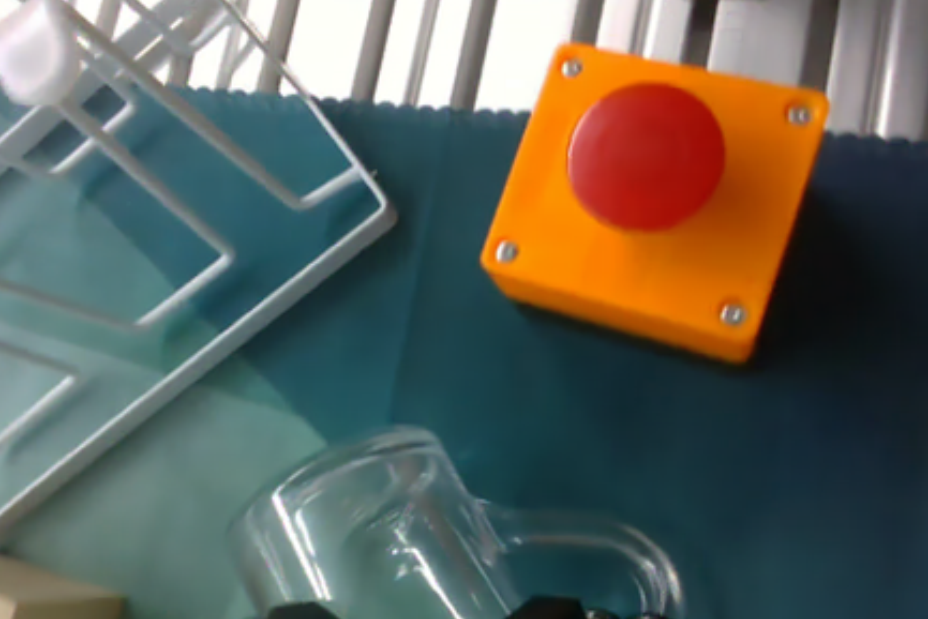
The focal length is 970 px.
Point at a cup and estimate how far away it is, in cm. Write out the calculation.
Pixel: (367, 538)
Edges: (230, 537), (646, 537)
Span in pixels = 646 - 230 = 416 px
Real span: about 13.7 cm
Distance from the camera = focal length * real span / span in pixels = 970 * 13.7 / 416 = 31.9 cm
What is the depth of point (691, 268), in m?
0.258
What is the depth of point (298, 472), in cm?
32.7
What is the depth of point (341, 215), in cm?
35.5
